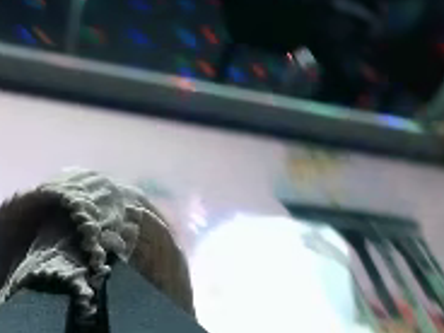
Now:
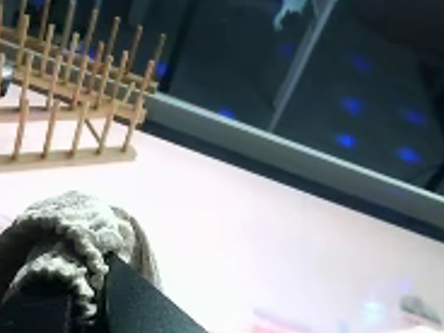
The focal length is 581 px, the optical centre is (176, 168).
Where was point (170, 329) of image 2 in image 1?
on the gripper
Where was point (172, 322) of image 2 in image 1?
on the gripper
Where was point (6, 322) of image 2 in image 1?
on the gripper
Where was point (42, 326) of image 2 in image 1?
on the gripper
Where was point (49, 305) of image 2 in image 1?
on the gripper
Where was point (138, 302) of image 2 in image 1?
on the gripper
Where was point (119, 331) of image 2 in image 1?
on the gripper
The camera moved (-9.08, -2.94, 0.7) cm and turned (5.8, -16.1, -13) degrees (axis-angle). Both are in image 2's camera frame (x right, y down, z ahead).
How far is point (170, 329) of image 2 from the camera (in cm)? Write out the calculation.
In image 1: it moves with the camera, so can't triangulate
Estimated depth ≈ 11.2 cm
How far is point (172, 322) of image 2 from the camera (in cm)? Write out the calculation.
In image 1: it moves with the camera, so can't triangulate
Estimated depth ≈ 11.5 cm
